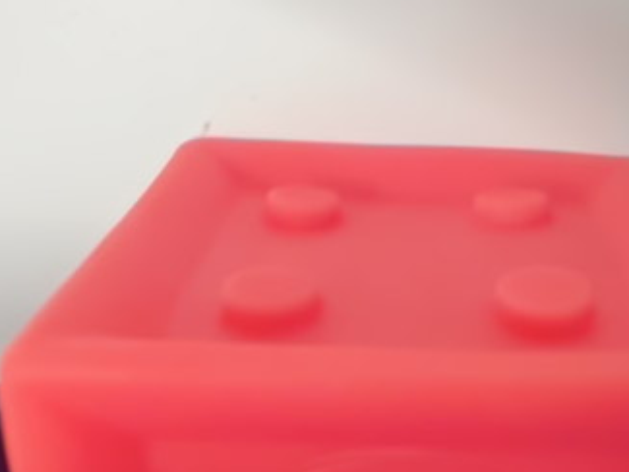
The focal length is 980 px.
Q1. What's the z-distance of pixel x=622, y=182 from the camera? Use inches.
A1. Roughly 4 in.

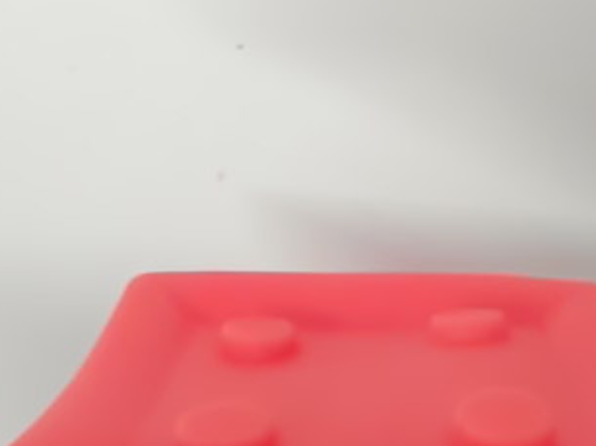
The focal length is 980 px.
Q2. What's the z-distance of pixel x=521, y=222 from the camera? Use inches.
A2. Roughly 6 in.

